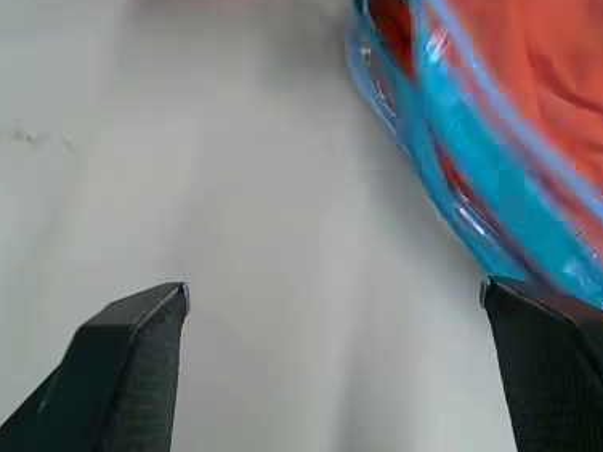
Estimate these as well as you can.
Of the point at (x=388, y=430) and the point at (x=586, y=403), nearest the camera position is the point at (x=586, y=403).
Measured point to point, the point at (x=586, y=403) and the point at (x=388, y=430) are 11.0 cm apart.
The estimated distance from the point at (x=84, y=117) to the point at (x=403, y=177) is 11.7 cm.
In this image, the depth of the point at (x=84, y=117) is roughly 23.2 cm.
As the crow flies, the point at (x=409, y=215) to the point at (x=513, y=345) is 12.1 cm.
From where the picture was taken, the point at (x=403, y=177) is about 21.9 cm away.
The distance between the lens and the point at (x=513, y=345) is 9.1 cm.
